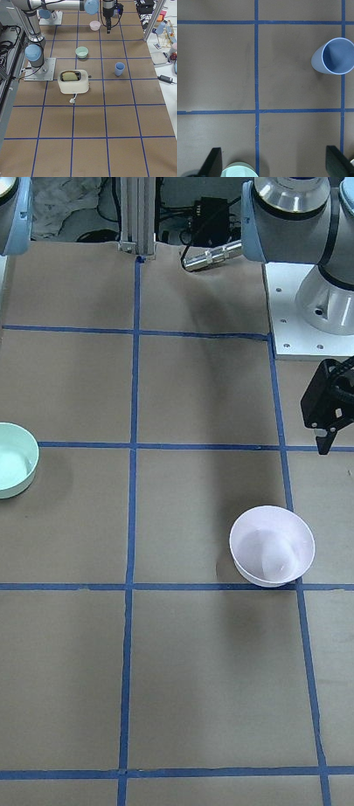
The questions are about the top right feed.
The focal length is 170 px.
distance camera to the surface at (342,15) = 18 inches
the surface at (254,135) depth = 18 inches
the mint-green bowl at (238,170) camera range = 18 inches
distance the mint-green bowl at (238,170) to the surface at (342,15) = 20 inches
